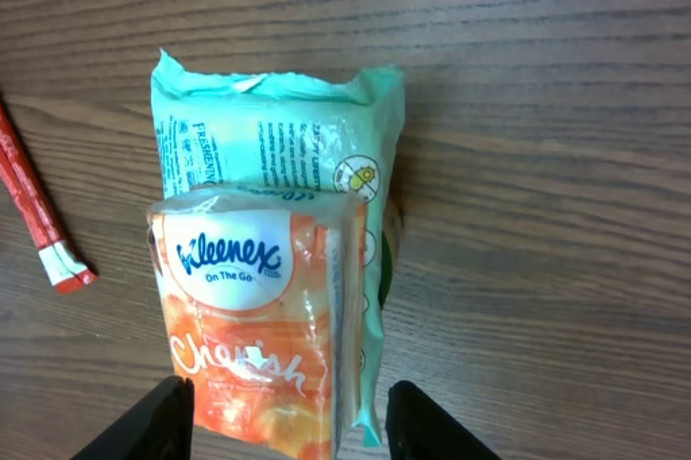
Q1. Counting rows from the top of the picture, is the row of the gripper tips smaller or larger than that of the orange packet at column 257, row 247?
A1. larger

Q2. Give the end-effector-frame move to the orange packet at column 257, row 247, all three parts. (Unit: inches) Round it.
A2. 0 to the left, then 1 up, then 1 forward

